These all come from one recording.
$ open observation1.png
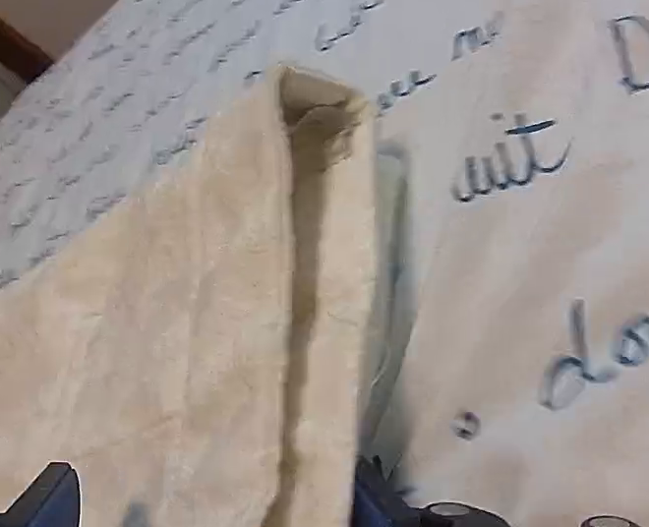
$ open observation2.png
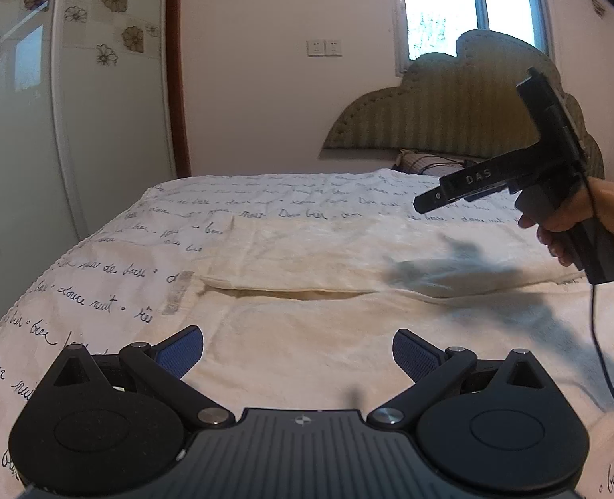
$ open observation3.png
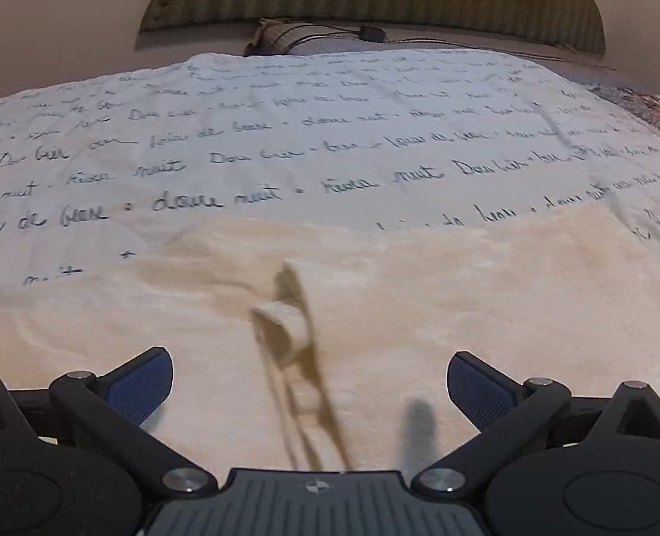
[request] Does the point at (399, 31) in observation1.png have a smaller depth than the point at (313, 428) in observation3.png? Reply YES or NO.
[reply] NO
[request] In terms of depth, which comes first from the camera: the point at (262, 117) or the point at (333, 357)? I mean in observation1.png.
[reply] the point at (333, 357)
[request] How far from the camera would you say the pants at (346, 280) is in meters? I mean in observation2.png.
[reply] 0.270 metres
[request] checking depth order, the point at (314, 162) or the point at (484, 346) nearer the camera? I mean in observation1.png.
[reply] the point at (484, 346)
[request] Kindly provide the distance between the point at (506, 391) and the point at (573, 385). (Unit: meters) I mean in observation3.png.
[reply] 0.128 metres
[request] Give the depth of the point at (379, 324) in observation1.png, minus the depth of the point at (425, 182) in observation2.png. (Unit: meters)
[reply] -0.530 metres
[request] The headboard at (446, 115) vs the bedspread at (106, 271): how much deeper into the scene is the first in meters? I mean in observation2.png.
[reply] 1.012 metres
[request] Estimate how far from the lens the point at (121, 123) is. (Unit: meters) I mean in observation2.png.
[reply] 0.949 metres
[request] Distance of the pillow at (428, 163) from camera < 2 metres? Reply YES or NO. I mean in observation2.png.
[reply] YES
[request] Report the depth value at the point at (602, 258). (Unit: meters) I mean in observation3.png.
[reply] 0.279 metres
